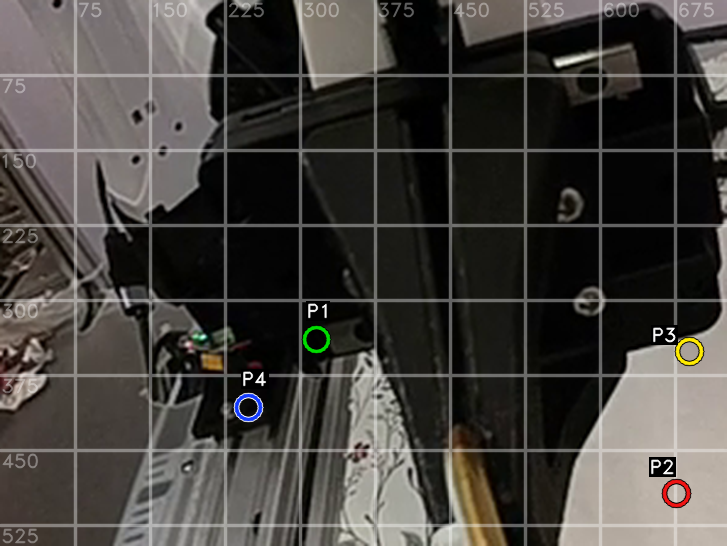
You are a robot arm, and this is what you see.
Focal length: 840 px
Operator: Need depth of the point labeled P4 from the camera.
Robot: 54.2 cm
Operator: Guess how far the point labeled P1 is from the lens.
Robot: 18.1 cm
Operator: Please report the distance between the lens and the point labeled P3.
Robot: 39.5 cm
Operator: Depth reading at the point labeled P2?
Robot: 33.4 cm
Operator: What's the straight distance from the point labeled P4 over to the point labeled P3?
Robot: 28.3 cm
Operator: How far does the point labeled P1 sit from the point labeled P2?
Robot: 22.5 cm
